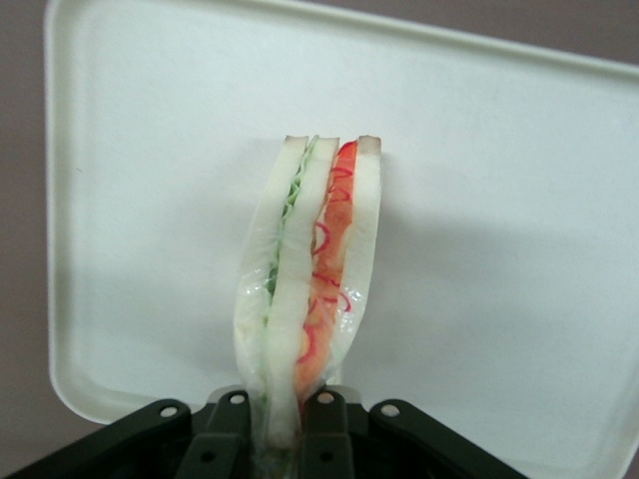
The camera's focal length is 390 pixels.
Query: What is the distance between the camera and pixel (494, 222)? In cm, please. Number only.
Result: 22.0
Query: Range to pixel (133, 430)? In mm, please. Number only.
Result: 101
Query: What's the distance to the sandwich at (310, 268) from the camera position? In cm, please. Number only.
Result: 13.3
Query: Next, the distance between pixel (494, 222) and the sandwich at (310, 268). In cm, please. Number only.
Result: 13.6
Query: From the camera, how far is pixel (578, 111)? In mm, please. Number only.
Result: 203
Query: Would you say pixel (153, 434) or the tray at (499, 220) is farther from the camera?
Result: tray at (499, 220)
